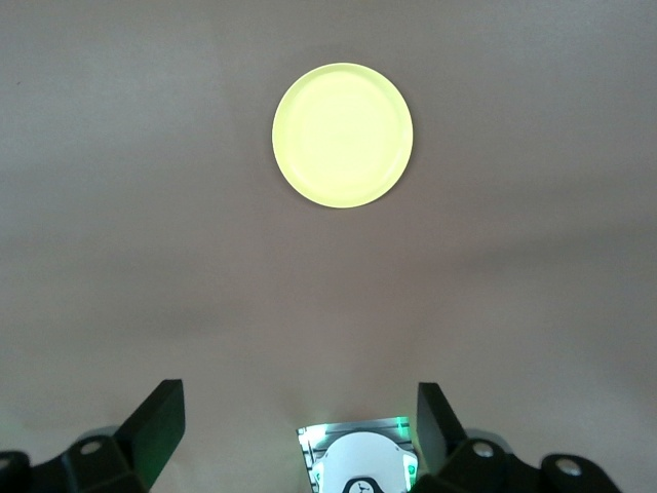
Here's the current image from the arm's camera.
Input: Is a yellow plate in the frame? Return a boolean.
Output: True
